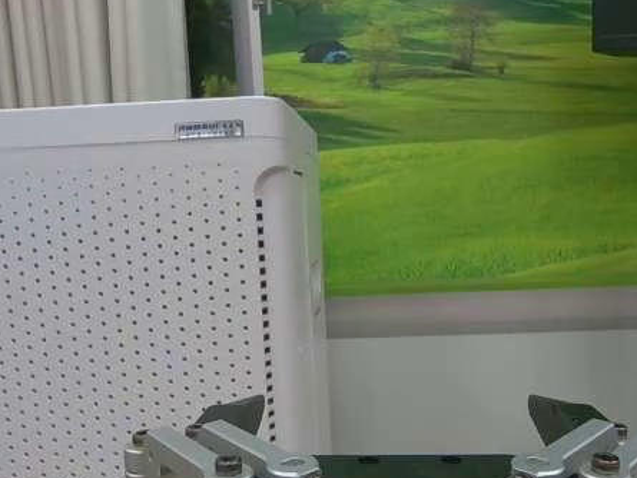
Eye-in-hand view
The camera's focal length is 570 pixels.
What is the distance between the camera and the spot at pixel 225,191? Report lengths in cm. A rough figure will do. 59
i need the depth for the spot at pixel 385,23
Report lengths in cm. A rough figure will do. 107
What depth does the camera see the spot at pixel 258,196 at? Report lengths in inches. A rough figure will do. 23
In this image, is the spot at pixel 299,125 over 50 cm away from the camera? yep
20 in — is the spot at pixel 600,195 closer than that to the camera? nope
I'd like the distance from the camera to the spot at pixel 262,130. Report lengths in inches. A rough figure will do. 23
